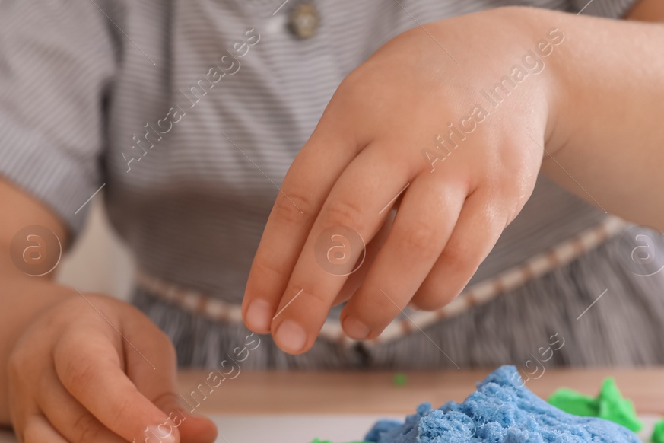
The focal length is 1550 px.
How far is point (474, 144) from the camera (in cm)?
49.2
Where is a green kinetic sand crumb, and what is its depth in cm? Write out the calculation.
Location: (598, 404)
Endpoints: (552, 395), (638, 418)
Span in the image = sqrt((638 - 552)^2 + (418 - 395)^2) = 89 px
Physical span: about 3.4 cm
Depth = focal length * physical span / span in the image = 1550 * 3.4 / 89 = 59.2 cm
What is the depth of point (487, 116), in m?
0.499
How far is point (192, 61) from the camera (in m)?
0.748
